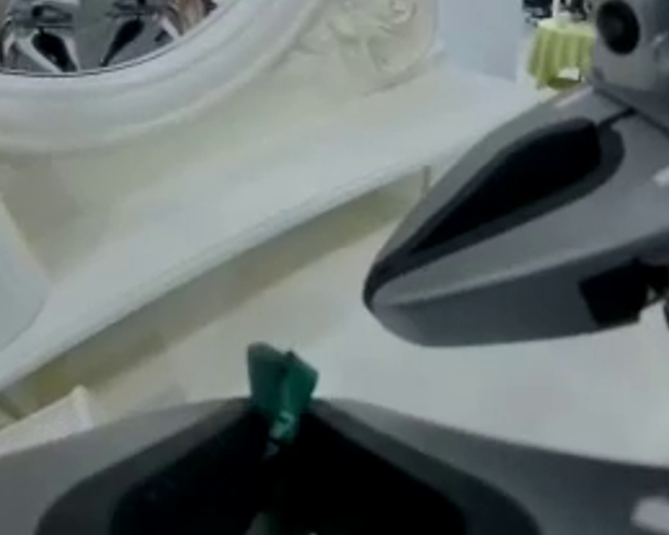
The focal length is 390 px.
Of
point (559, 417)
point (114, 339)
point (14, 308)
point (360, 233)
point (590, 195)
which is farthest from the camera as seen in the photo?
point (360, 233)

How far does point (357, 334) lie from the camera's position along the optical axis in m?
0.304

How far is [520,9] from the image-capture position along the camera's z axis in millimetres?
569

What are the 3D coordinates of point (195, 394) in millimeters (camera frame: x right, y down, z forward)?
(-98, 94, 269)

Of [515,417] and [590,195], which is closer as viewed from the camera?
[590,195]

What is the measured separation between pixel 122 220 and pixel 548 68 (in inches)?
130.12

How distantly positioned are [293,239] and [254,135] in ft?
0.350

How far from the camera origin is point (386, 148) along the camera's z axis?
31.9 cm

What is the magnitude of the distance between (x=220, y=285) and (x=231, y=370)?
0.086 meters

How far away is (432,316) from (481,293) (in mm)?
18

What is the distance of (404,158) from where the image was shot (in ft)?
0.996

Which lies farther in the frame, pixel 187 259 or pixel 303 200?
pixel 303 200

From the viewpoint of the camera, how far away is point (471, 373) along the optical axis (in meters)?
0.277

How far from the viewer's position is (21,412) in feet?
0.720

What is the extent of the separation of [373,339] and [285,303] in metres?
0.079

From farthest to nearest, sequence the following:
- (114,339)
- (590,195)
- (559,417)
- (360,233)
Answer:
(360,233)
(114,339)
(559,417)
(590,195)

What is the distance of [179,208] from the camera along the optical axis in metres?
0.278

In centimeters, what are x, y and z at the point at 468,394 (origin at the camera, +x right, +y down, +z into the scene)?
(9.2, 8.7, 26.6)

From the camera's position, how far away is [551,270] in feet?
0.306

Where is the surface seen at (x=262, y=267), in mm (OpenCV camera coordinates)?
(-65, 1, 352)

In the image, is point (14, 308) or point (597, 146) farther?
point (14, 308)

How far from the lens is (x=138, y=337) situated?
300mm

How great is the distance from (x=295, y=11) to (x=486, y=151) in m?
0.237
